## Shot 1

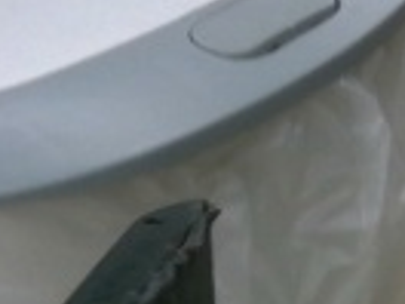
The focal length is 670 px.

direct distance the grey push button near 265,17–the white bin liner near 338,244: 61 millimetres
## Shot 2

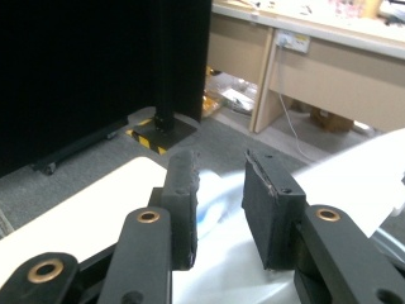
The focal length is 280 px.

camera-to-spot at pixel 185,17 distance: 1251 millimetres
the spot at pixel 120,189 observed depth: 553 millimetres
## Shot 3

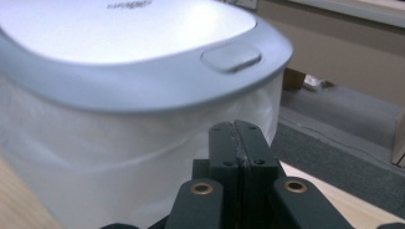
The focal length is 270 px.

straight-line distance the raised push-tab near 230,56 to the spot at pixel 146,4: 104 millimetres
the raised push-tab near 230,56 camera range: 150 millimetres
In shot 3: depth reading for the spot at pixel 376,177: 1315 millimetres
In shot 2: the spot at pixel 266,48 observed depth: 1487 millimetres
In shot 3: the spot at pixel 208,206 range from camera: 62 millimetres
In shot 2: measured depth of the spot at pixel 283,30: 1384 millimetres
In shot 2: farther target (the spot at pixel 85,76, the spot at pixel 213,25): the spot at pixel 213,25
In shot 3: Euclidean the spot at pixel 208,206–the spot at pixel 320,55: 1513 millimetres
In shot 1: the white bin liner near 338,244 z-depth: 172 millimetres
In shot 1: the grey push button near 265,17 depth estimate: 158 millimetres
